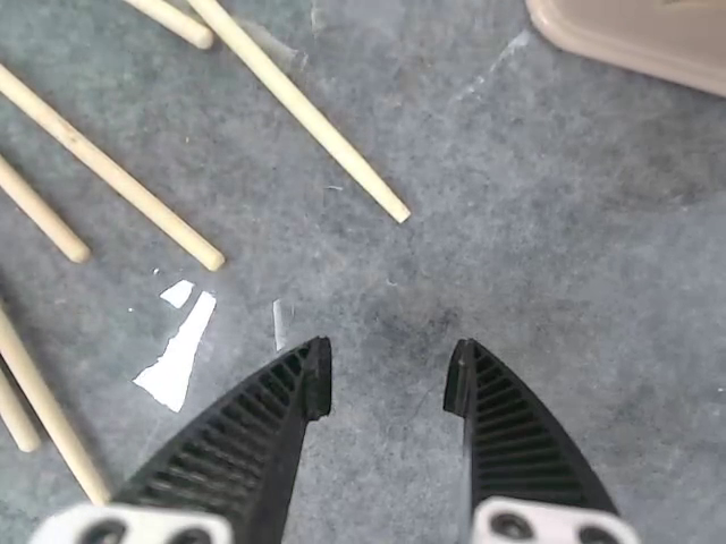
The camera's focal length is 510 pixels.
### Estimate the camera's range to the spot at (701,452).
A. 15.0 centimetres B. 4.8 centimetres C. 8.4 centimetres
A

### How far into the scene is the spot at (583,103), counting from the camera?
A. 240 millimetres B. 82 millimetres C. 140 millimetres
C

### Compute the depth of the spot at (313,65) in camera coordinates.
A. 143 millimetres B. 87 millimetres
A

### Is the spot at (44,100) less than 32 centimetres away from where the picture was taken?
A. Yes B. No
A

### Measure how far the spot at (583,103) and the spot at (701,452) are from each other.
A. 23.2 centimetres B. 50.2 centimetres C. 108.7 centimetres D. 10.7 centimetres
D

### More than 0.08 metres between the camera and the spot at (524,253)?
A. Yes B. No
A

